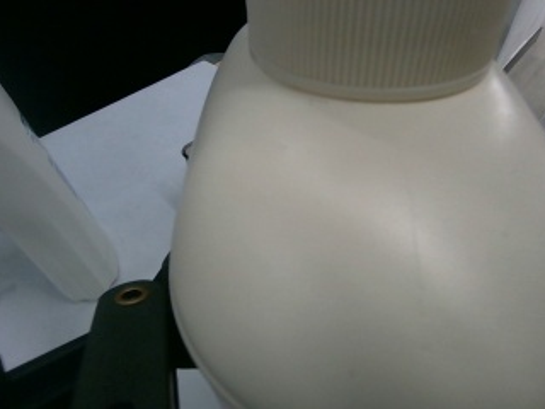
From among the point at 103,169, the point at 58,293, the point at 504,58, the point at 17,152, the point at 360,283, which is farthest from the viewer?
the point at 504,58

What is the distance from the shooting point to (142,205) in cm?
40.6

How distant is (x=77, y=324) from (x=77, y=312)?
0.01m

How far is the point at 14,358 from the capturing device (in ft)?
1.01

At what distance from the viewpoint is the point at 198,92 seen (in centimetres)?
54.2

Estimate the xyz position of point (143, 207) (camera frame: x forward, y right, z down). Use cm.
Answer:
(40.4, -13.6, 0.3)

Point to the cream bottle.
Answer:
(382, 230)

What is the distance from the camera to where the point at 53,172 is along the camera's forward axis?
0.27 m

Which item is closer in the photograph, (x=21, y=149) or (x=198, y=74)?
(x=21, y=149)

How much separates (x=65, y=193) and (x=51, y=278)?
7.9 centimetres

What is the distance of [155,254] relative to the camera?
36.3cm

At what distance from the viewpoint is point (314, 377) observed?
0.188ft

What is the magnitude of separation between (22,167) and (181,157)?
0.731 ft

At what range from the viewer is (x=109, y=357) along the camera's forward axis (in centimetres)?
6.6

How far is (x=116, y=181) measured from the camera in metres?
0.43

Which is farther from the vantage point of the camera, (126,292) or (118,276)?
(118,276)

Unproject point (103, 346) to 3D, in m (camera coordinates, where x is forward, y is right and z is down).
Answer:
(0.069, -0.030, 0.026)

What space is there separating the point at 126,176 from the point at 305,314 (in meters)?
0.42
